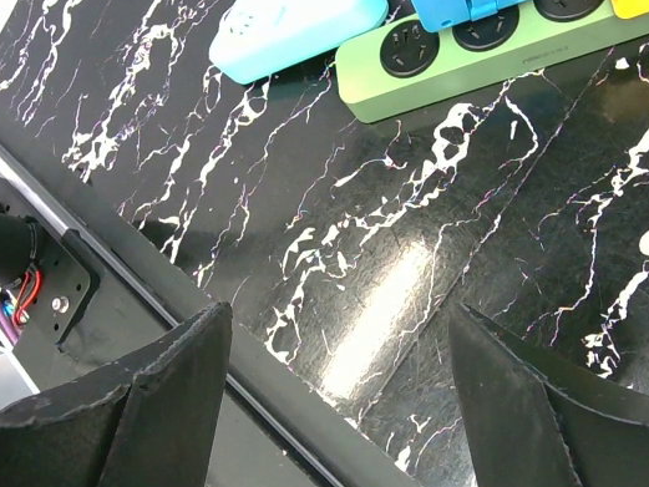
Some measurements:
**Question:** Depth ordering question: the point at (345, 42) in front of the point at (511, 60) relative to the camera?
A) No B) Yes
**Answer:** A

**Question:** From this vantage point, how far off is the point at (107, 285)?
A) 27 cm B) 41 cm
**Answer:** B

**Question:** Depth ordering question: the point at (270, 351) in front of the point at (155, 452) relative to the camera?
A) Yes B) No
**Answer:** B

**Question:** Find the real distance, not the image one, between the point at (270, 351) and the point at (506, 300).
A) 31 cm B) 63 cm C) 126 cm D) 16 cm
**Answer:** D

